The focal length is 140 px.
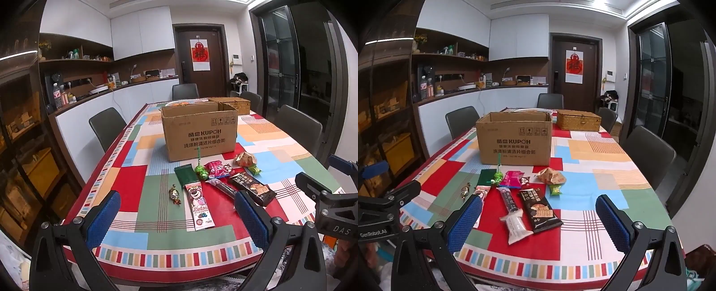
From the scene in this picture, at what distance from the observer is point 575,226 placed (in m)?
0.253

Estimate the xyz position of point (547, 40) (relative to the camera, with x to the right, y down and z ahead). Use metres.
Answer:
(0.143, -1.792, 1.619)

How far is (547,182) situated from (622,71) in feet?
7.795

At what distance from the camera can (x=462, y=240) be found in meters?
0.066

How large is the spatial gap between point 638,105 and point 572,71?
1.387 m

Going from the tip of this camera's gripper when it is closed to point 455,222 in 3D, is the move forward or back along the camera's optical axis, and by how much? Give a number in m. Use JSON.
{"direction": "back", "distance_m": 0.063}

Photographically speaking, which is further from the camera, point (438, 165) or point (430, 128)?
point (430, 128)

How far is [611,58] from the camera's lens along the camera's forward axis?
72.29 inches

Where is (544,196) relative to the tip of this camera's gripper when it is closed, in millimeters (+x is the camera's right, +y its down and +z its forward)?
(12, 64, 186)

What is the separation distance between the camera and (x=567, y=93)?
2.463 m

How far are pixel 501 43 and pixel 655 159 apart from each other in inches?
98.76

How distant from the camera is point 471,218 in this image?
3.36 inches

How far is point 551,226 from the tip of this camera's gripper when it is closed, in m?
0.159

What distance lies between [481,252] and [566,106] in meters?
2.742

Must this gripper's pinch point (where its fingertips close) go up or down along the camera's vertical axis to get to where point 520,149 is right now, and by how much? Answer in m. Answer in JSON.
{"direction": "up", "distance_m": 0.052}

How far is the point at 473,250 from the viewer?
19.2 cm

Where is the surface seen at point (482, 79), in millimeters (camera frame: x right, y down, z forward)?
(-865, -1149, 1762)

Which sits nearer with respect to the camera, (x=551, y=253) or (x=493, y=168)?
(x=551, y=253)

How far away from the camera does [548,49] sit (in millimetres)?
1705

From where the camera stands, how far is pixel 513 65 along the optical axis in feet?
6.938

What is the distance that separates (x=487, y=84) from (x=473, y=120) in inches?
56.22

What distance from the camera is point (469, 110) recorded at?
108.6 cm

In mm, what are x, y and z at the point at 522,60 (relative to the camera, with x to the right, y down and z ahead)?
(-306, -1677, 2049)

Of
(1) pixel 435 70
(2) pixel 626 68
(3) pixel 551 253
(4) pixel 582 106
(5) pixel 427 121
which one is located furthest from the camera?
(4) pixel 582 106

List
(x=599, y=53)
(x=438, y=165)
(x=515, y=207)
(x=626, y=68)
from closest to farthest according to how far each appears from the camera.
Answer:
(x=515, y=207)
(x=438, y=165)
(x=626, y=68)
(x=599, y=53)

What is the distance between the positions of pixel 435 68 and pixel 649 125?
2.778 meters
